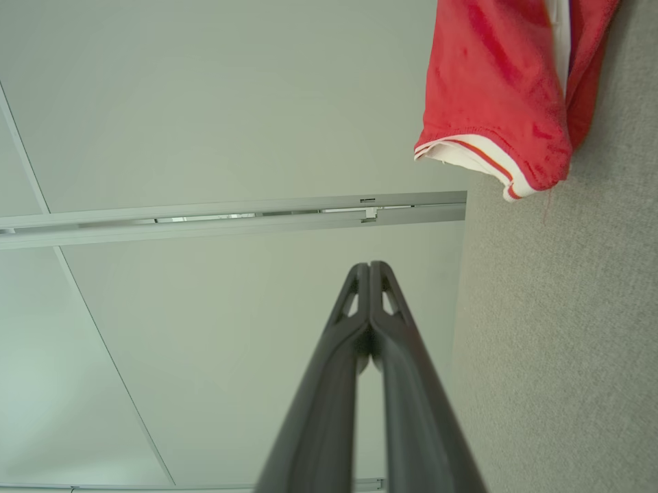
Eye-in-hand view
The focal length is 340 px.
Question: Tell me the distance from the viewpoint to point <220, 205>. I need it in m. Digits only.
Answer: 0.597

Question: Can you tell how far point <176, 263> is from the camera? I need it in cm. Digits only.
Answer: 64.8

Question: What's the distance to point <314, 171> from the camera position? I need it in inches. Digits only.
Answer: 22.5

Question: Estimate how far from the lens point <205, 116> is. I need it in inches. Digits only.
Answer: 21.2

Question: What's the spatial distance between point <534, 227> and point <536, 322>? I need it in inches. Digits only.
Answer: 2.4

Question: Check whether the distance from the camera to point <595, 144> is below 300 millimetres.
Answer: Yes

